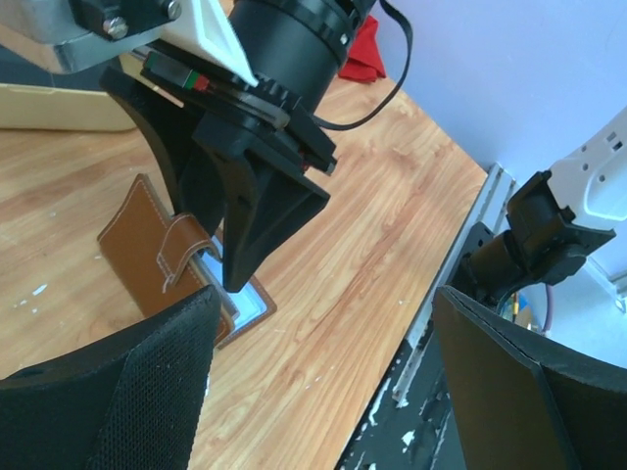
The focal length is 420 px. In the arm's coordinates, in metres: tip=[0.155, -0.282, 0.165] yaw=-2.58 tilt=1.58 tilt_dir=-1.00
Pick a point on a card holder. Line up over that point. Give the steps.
Card holder: pixel (155, 245)
Going straight down, the gripper lands at: (194, 417)
Error right in the image ≈ -0.056 m
Error up in the image ≈ 0.069 m
Image right, in the arm's axes = (cos(yaw), sin(yaw)) = (cos(-2.58), sin(-2.58)) = (-0.846, -0.533)
Image up, in the arm's axes = (-sin(yaw), cos(yaw)) = (0.533, -0.846)
Move = error right × image right + error up × image up = -0.056 × (-0.846, -0.533) + 0.069 × (0.533, -0.846) = (0.084, -0.029) m
New position = tip + move = (0.155, -0.282) + (0.084, -0.029) = (0.239, -0.311) m
Length of the move = √(0.084² + (-0.029)²) = 0.089 m
Already lined up (within 0.02 m)? 0.089 ≥ 0.02, so no
